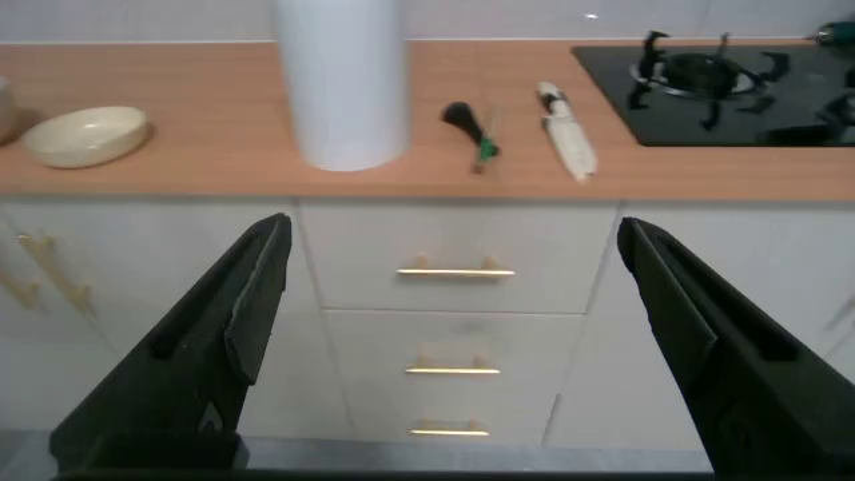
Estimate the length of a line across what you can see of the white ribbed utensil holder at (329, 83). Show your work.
Actual size ≈ 13.2 cm
Endpoints: (287, 87), (407, 77)
Apparent size = √((407 - 287)² + (87 - 77)²) = 120 px
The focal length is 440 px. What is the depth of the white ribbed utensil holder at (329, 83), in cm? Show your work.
Depth = focal length · actual size / apparent size = 440 · 13.2 / 120 = 48.4 cm
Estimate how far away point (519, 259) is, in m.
0.571
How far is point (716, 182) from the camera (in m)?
0.503
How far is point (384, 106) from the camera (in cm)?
48.2
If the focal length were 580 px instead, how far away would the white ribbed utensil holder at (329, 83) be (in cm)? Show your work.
Depth = focal length · actual size / apparent size = 580 · 13.2 / 120 = 63.8 cm
